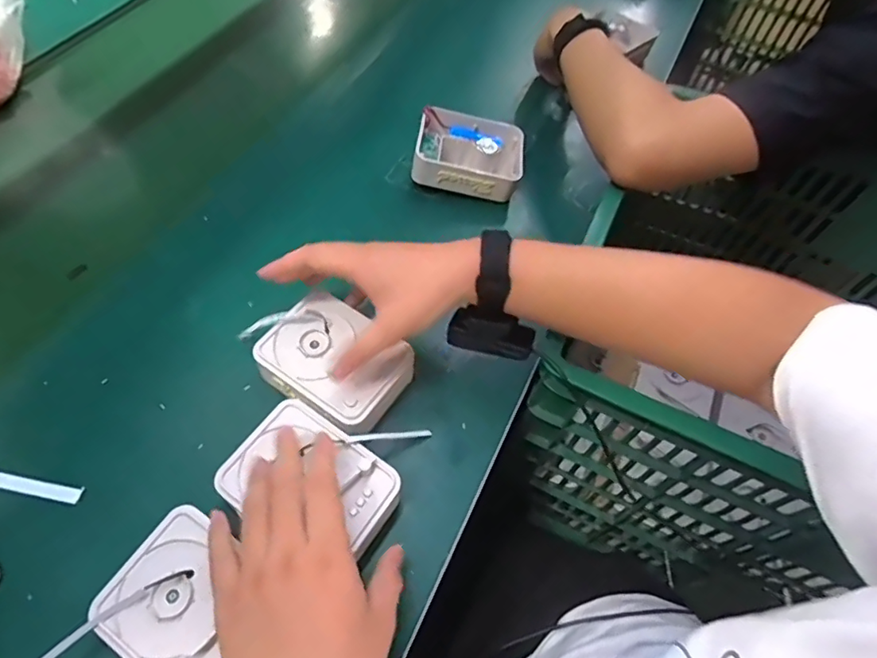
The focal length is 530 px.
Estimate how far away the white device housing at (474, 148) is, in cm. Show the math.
Edges: (415, 144), (523, 169)
Actual span ≈ 13.7 cm
Apparent span = sqrt((523 - 415)^2 + (169 - 144)^2) = 111 px
Depth = focal length * actual span / apparent span = 530 * 13.7 / 111 = 65.4 cm
